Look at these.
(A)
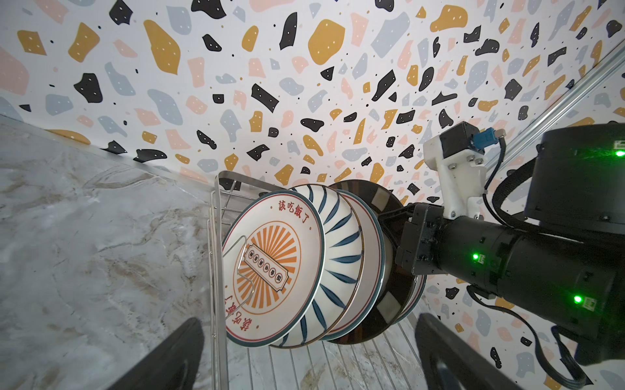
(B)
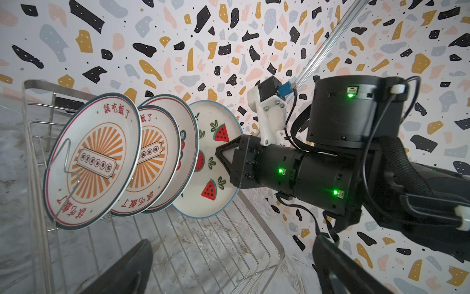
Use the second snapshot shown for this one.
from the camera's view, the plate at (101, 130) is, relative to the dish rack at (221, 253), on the left.
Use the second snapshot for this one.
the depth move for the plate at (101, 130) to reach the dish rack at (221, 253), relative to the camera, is farther
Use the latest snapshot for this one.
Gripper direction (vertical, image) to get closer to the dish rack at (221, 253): down.
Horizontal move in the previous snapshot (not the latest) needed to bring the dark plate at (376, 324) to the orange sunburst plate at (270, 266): left.
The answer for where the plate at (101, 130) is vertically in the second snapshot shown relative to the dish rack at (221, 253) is up.
